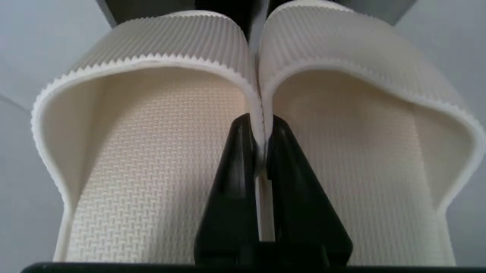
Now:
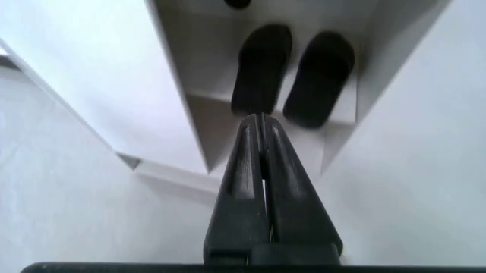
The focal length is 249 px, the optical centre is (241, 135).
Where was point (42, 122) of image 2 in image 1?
out of view
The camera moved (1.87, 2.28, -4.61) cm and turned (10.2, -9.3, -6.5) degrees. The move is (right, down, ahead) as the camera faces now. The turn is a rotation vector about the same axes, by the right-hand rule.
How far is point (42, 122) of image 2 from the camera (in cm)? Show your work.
Match in image 1: out of view, so can't triangulate
Estimated depth ≈ 88.0 cm
